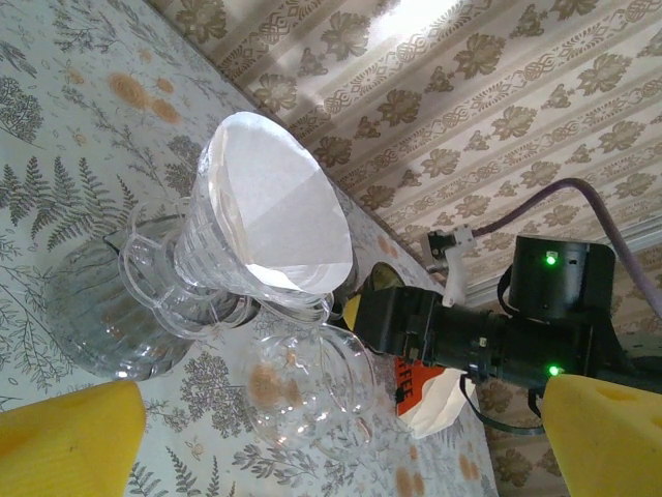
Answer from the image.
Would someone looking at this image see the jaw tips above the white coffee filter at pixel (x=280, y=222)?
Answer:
No.
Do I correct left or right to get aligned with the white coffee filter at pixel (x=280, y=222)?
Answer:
Easy: left.
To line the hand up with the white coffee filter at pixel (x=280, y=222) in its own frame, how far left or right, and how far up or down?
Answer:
The gripper should go 1.5in left and 1.0in down.
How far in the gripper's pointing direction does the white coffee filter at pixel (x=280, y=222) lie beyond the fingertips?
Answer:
Something like 6.8in.
